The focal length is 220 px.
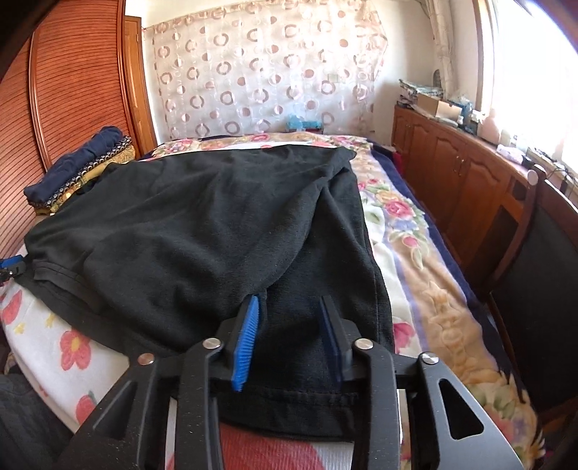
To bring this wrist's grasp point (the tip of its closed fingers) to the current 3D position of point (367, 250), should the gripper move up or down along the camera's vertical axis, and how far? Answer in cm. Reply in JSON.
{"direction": "up", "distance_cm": 3.4}

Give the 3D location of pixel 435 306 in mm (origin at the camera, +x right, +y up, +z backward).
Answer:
(320, -129, -399)

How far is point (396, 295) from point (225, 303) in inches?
16.42

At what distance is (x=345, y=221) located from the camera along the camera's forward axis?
0.580ft

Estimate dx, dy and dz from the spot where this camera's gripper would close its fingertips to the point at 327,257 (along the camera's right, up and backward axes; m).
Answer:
(0.025, 0.029, -0.024)

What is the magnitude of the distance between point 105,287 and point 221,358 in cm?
10.7

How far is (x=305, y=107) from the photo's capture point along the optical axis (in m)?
1.755

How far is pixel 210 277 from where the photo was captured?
12.2 cm

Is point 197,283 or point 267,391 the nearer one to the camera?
point 267,391

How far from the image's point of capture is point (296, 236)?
15.5 cm

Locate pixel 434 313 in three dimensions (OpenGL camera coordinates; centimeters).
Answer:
(30.8, -14.2, -38.5)

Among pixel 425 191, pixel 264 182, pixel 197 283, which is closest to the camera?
pixel 197 283

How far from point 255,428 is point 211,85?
231.8 cm

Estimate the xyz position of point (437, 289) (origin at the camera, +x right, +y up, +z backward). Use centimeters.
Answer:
(34.5, -9.8, -42.9)

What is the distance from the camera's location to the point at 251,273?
12.6cm

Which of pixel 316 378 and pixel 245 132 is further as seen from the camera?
pixel 245 132

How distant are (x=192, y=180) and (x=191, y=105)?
2.162 m

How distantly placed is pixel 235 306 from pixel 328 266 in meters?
0.068

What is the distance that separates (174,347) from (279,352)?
0.186ft

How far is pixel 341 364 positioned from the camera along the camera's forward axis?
0.218ft

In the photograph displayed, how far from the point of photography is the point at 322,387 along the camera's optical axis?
9.1 centimetres

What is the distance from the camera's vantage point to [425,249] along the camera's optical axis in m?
0.533

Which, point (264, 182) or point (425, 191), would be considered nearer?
point (264, 182)

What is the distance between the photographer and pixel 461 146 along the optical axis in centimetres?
88.3

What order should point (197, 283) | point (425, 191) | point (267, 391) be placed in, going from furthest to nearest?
point (425, 191)
point (197, 283)
point (267, 391)

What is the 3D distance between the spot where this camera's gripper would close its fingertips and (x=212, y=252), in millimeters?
63

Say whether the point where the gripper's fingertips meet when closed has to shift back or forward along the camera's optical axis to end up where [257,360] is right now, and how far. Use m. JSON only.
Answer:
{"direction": "back", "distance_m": 0.028}
